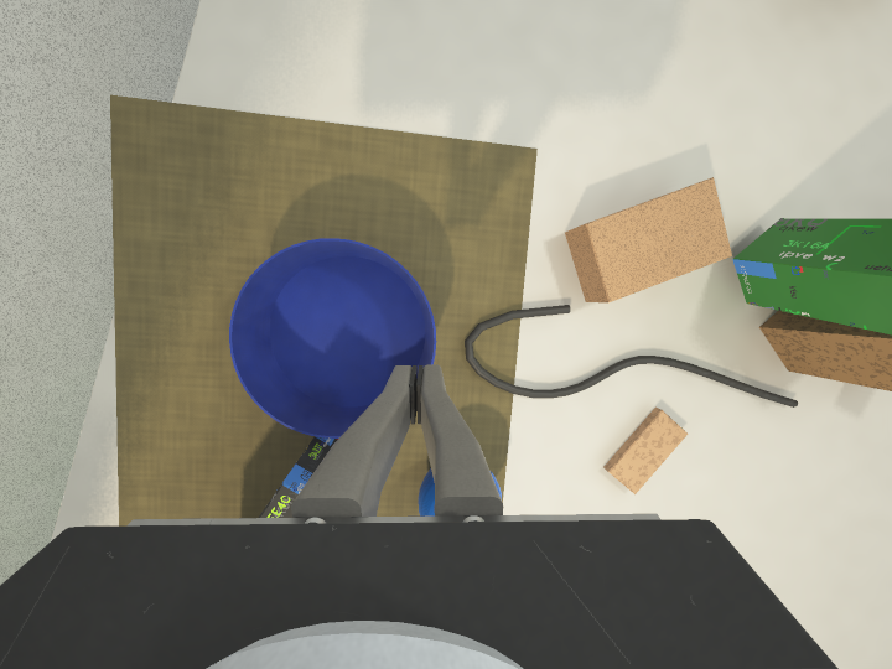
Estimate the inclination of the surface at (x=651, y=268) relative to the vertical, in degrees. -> About 90°.
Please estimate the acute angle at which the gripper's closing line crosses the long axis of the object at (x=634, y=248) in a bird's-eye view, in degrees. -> About 20°.
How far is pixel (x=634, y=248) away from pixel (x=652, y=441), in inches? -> About 5.9 inches.
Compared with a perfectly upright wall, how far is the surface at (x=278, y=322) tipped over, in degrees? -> About 89°.
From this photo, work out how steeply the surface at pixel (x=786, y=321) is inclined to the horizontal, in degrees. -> About 90°.
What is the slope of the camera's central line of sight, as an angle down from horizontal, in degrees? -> About 82°.
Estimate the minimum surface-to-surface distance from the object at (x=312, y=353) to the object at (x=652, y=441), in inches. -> About 6.5 inches.
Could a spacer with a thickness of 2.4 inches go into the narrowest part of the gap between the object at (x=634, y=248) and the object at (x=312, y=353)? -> Yes.
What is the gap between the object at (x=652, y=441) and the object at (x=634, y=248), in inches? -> About 3.9 inches.
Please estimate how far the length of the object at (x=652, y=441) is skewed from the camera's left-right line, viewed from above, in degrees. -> About 50°.
